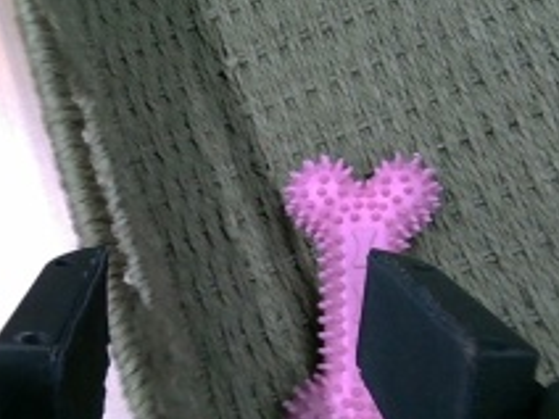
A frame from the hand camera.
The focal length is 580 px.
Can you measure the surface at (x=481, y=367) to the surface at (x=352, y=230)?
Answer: From the surface at (x=481, y=367) to the surface at (x=352, y=230) it is 149 millimeters.
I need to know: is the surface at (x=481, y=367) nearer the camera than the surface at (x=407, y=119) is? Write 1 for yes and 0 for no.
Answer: 1
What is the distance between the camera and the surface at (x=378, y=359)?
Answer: The surface at (x=378, y=359) sits 100 millimeters from the camera.
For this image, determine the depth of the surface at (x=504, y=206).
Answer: From the look of it, the surface at (x=504, y=206) is 254 millimeters from the camera.
